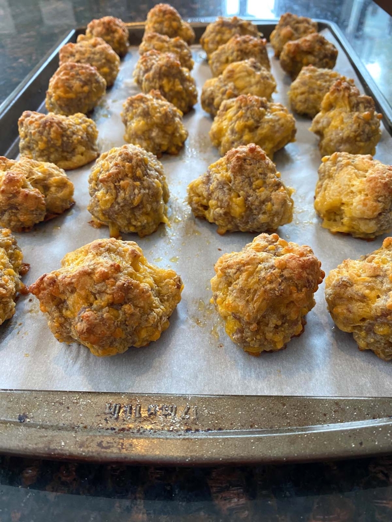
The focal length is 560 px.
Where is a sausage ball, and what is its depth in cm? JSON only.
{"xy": [108, 297], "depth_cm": 20.4}
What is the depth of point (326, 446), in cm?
17.4
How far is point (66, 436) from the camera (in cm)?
17.7
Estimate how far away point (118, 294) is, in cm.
20.4
